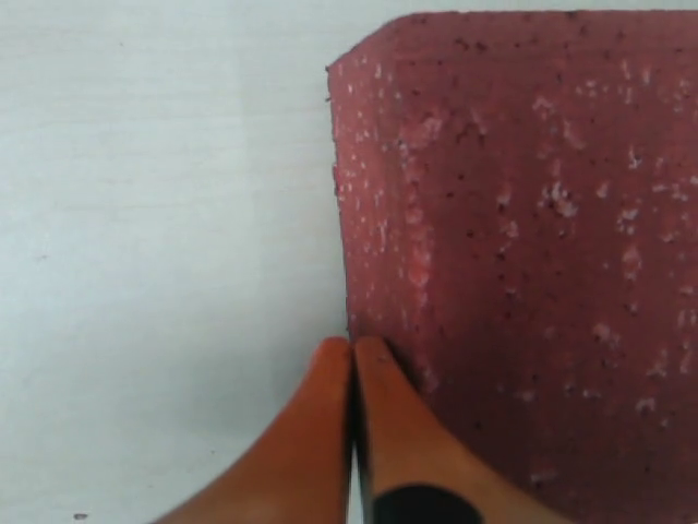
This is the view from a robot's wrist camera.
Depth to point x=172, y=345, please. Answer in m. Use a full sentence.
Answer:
The camera sees point x=172, y=345 at a depth of 0.139 meters.
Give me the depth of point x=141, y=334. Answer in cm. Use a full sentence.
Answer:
The distance between the lens and point x=141, y=334 is 13.7 centimeters.
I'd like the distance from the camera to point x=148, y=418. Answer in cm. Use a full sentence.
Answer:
Looking through the camera, point x=148, y=418 is about 13.9 centimeters away.
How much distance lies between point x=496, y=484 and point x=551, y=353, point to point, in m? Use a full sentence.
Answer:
Going straight from point x=496, y=484 to point x=551, y=353 covers 0.044 meters.
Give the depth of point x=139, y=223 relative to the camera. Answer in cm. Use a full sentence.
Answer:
Along the camera's viewing axis, point x=139, y=223 is 13.5 centimeters out.
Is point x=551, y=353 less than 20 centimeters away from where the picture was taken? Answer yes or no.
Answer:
Yes
